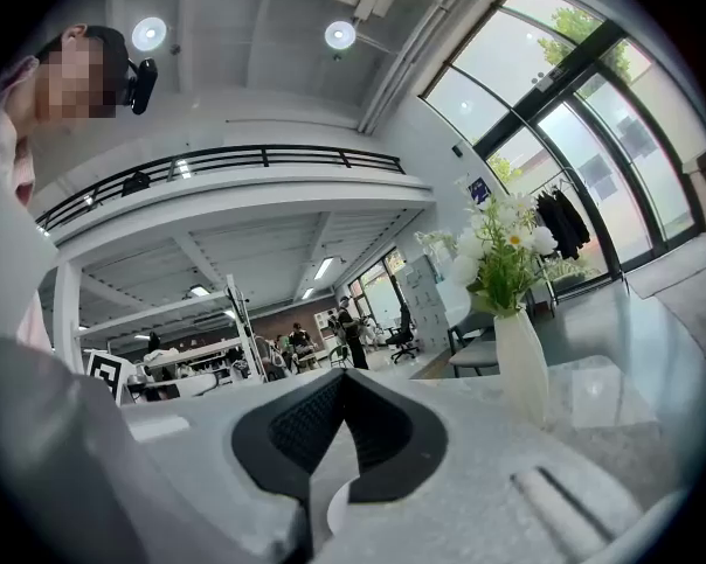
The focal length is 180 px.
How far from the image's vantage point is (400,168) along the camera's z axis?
129.07 inches

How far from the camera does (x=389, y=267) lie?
4.910 meters

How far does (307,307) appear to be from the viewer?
5084 millimetres

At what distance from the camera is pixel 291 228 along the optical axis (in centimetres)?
267.6

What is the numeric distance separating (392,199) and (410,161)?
1516 millimetres

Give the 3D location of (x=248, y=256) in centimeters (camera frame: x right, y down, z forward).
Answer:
(-186.3, -46.6, 285.8)

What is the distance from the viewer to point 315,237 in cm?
307.7

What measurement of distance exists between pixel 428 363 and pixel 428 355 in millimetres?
443

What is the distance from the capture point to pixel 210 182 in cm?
136.9

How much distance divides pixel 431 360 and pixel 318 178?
332.4 centimetres

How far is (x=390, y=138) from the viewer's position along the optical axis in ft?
10.801

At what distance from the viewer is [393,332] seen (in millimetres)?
4457

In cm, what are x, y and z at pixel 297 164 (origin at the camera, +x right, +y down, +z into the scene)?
(-81.3, -176.3, 228.5)

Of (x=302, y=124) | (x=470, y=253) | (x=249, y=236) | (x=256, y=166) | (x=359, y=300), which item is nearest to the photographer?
(x=470, y=253)

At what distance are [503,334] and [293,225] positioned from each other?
2.867m

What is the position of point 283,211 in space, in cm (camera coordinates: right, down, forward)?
(-80.3, -81.9, 189.5)

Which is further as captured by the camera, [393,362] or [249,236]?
[393,362]

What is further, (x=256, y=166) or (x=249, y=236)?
(x=249, y=236)

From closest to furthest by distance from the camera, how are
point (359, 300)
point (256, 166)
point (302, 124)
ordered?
point (256, 166), point (302, 124), point (359, 300)

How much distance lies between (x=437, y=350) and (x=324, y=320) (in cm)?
320.4

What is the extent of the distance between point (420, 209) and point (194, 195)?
358.1cm

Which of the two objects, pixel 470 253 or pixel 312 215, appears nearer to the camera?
pixel 470 253

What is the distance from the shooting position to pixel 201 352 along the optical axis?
3.624ft
